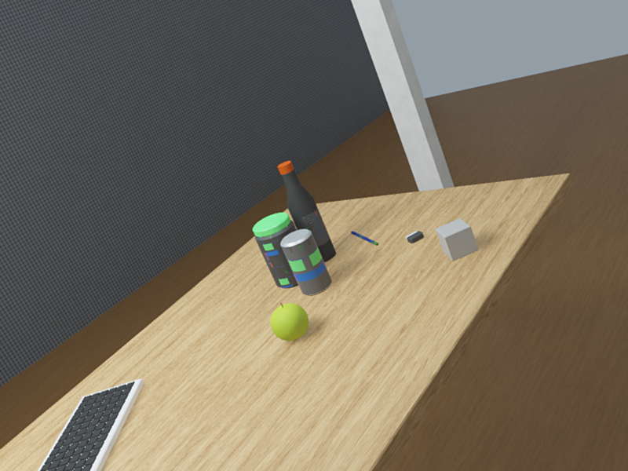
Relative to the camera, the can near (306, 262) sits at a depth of 1.39 m.
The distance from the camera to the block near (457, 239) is 1.31 m.
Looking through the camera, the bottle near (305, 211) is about 1.51 m away.
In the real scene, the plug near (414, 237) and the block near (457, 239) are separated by 0.16 m, point to point.
